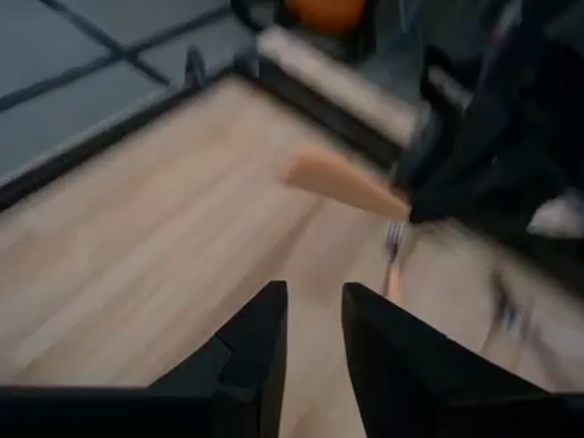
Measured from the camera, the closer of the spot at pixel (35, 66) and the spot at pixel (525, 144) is the spot at pixel (525, 144).
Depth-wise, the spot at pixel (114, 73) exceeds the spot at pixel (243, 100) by 49.8 in.
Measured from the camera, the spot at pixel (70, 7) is 86.3 in away.
